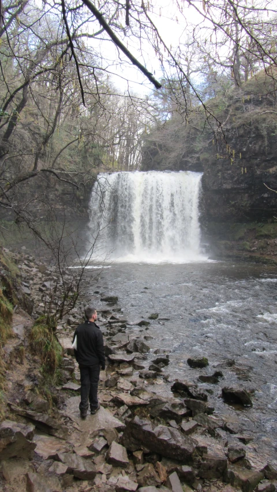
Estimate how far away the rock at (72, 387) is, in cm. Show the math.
Edge pixels: (62, 386), (80, 388)
True span ≈ 25.8 cm
Span in the image = √((80 - 62)² + (388 - 386)²) = 18 px
Focal length ≈ 300 px
Distance = focal length · true span / span in the image = 300 · 25.8 / 18 = 430.0 cm
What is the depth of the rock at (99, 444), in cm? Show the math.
Edge pixels: (103, 437), (90, 450)
True span ≈ 19.1 cm
Span in the image = √((103 - 90)² + (450 - 437)²) = 18 px
Distance = focal length · true span / span in the image = 300 · 19.1 / 18 = 318.3 cm
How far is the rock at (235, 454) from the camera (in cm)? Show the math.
Edge pixels: (226, 454), (245, 454)
True span ≈ 21.1 cm
Span in the image = 245 - 226 = 19 px
Distance = focal length · true span / span in the image = 300 · 21.1 / 19 = 333.2 cm
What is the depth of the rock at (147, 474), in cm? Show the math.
Edge pixels: (137, 480), (160, 480)
True span ≈ 22.7 cm
Span in the image = 160 - 137 = 23 px
Distance = focal length · true span / span in the image = 300 · 22.7 / 23 = 296.1 cm
